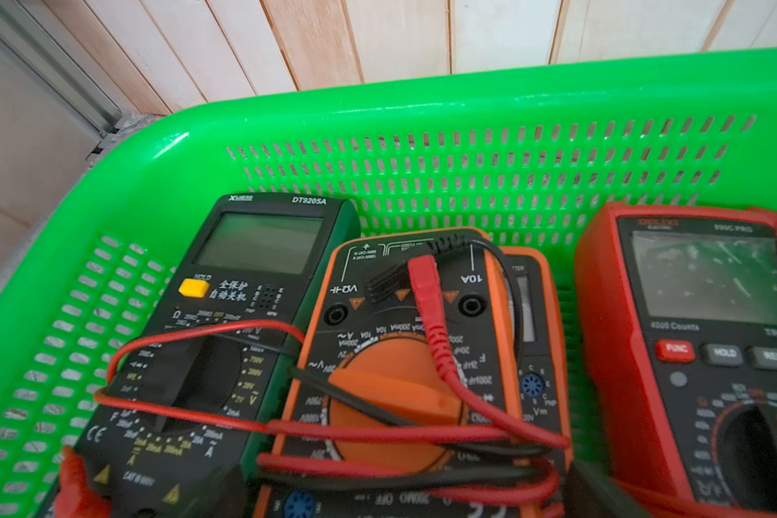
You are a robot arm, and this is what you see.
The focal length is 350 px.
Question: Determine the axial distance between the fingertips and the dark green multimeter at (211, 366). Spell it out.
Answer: Five centimetres

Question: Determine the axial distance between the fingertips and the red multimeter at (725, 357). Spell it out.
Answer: Four centimetres

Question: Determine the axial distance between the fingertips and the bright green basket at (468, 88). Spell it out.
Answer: Eleven centimetres

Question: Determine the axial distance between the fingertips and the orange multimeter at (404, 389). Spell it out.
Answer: Two centimetres

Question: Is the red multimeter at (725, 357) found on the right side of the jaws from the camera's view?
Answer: Yes

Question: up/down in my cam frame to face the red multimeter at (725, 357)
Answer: Up

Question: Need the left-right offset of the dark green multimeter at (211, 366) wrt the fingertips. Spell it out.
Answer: Left by eight centimetres

